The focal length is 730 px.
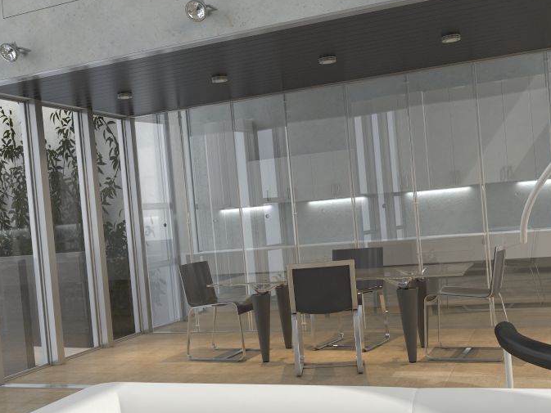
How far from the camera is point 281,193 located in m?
8.23

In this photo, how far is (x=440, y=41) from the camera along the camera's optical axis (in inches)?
254

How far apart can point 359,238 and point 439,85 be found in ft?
5.88

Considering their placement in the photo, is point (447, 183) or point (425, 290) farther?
point (447, 183)

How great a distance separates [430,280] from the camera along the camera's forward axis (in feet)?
25.2

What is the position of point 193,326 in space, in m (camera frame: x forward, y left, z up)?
(8.63, 0.98, -1.45)

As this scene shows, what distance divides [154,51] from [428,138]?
3257mm

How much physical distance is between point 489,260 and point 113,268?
4.18 metres

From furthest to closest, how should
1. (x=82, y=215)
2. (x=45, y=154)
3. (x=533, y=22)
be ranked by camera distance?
(x=82, y=215) → (x=45, y=154) → (x=533, y=22)

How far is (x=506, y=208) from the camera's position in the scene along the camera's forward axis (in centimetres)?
746

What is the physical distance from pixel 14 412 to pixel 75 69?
2.82 metres

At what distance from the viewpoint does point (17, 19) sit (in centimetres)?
611

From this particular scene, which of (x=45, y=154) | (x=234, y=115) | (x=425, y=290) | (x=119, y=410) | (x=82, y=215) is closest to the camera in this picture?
(x=119, y=410)

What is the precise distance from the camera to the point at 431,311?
768 centimetres

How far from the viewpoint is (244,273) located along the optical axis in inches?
333

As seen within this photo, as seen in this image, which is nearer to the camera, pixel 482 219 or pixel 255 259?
pixel 482 219

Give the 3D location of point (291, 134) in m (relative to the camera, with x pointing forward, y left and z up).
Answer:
(8.17, -0.17, 0.80)

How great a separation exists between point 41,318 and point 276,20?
3.86m

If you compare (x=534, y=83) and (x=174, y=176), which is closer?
(x=534, y=83)

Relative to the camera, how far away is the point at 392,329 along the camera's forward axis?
7.83 m

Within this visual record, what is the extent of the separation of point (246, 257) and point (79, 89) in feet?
9.09

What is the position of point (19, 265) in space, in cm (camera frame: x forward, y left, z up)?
(689, 249, -57)

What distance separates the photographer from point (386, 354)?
6.52m
